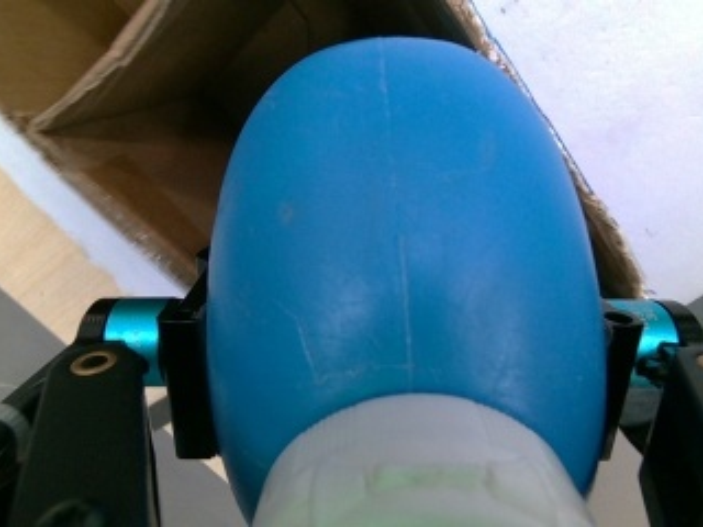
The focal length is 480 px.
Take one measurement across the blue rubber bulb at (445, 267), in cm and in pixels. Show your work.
Physical size ≈ 6.2 cm
Opposite edges: (208, 286), (590, 256)
Size in the image = √((590 - 208)² + (286 - 256)²) = 383 px
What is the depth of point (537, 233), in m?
0.072
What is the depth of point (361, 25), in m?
0.250
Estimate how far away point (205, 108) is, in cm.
24.0
